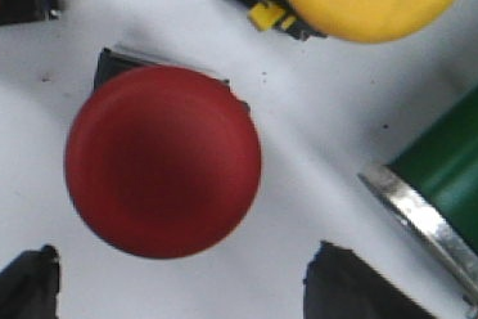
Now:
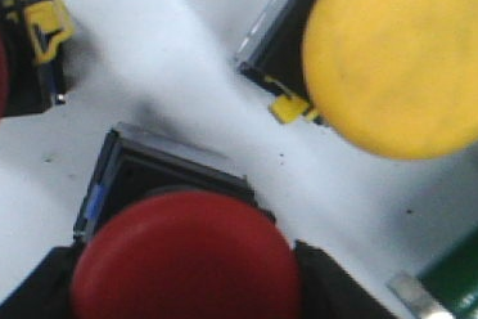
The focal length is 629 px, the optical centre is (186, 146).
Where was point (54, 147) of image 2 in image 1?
[49, 67]
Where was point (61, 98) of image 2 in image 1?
[54, 13]
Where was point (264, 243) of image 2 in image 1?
[237, 115]
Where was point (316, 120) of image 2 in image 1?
[292, 29]
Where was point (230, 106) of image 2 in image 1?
[214, 26]
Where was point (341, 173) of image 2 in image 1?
[319, 89]
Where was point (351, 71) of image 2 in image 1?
out of view
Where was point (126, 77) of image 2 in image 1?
out of view
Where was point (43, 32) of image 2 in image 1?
out of view
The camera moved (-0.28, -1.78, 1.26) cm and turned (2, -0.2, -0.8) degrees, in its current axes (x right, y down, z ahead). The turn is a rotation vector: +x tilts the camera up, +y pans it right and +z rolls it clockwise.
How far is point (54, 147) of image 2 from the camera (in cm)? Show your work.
Match in image 1: (49, 67)
Lens distortion: small
Corrected for the turn = (49, 67) rotated by (-2, 0.2, 0.8) degrees = (53, 87)
Shift in y = 87 − 147 = -60 px
Pixels from centre = 87 − 146 = -59 px
Depth = (focal length × move down − pixels from centre × move ahead) / shift = (629 × (-1.78) − (-59) × 1.26) / (-60) = (-1119.62 − (-74.34)) / (-60) = -1045.28 / (-60) = 17.4 cm
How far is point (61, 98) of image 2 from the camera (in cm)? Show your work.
Match in image 1: (54, 13)
Lens distortion: small
Corrected for the turn = (54, 13) rotated by (-2, 0.2, 0.8) degrees = (59, 34)
Shift in y = 34 − 98 = -64 px
Pixels from centre = 34 − 146 = -112 px
Depth = (focal length × move down − pixels from centre × move ahead) / shift = (629 × (-1.78) − (-112) × 1.26) / (-64) = (-1119.62 − (-141.12)) / (-64) = -978.5 / (-64) = 15.3 cm
